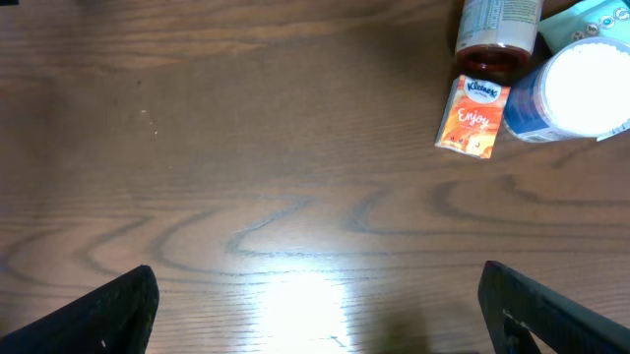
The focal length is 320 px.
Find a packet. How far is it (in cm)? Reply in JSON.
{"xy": [477, 98], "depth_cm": 31.0}
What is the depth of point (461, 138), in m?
0.31
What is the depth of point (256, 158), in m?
0.37
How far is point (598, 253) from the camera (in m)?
0.33
